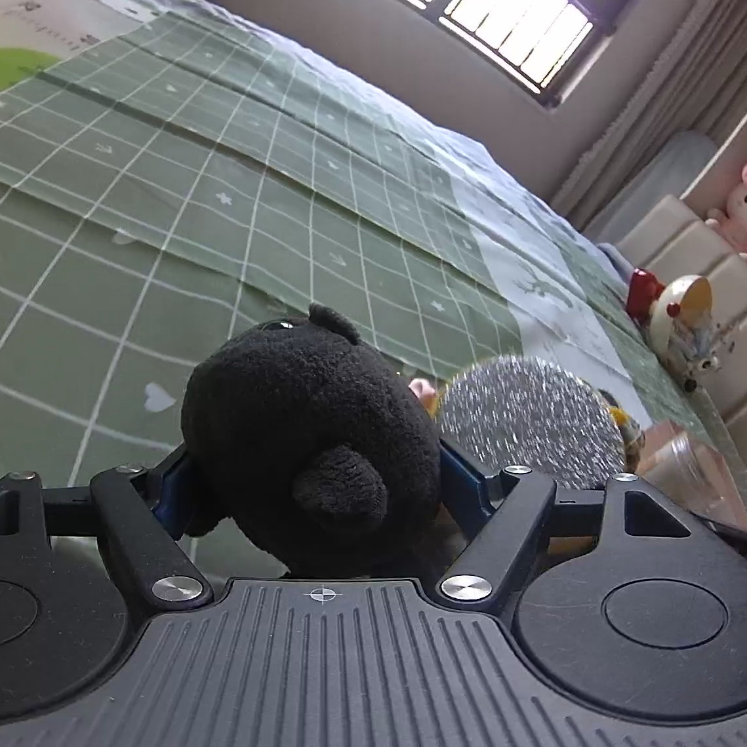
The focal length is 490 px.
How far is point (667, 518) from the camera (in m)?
0.068
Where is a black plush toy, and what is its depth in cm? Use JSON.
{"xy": [313, 426], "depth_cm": 10.4}
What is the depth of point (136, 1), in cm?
65.1
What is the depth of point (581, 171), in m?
1.996
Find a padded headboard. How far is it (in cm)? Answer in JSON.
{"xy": [713, 269], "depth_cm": 104.4}
